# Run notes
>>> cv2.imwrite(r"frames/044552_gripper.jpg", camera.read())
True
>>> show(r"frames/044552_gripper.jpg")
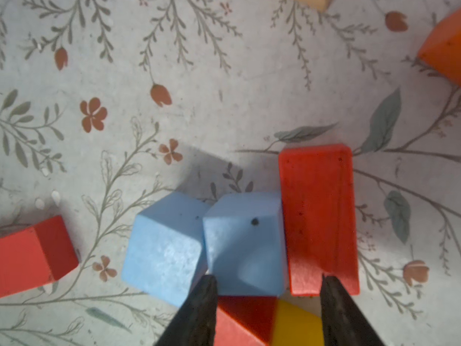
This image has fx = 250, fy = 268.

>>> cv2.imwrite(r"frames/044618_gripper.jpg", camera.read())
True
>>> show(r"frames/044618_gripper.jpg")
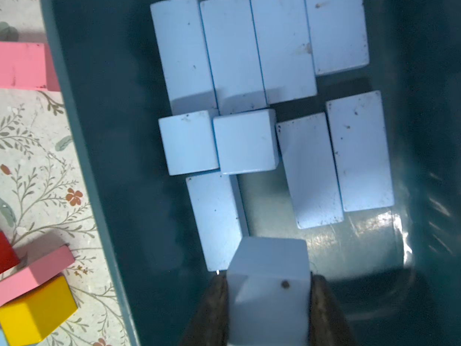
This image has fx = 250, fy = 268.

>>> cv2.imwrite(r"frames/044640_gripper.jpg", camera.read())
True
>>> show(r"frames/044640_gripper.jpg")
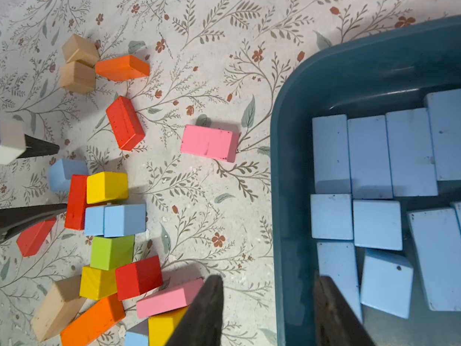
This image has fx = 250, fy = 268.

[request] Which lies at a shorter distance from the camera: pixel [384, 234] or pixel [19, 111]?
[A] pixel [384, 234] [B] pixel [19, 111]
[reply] A
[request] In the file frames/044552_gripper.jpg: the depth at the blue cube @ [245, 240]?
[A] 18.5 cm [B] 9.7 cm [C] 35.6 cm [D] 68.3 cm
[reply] B
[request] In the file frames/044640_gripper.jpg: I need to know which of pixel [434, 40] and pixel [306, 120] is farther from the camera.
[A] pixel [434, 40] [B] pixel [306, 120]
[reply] B
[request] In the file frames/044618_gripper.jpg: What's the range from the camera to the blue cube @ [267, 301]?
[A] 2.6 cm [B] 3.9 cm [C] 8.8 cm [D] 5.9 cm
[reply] C
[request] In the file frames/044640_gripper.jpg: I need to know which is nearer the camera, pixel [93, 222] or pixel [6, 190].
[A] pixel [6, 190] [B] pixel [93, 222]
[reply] B
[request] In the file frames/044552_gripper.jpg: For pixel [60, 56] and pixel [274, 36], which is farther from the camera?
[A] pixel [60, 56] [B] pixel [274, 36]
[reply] A
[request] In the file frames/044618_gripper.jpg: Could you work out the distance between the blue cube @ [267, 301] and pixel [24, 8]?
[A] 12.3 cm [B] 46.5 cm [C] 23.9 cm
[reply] C
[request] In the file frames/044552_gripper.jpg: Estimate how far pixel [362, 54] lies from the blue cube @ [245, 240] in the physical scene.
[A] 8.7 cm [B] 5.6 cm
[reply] A
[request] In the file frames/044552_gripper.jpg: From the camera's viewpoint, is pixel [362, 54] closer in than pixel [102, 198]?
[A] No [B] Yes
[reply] B
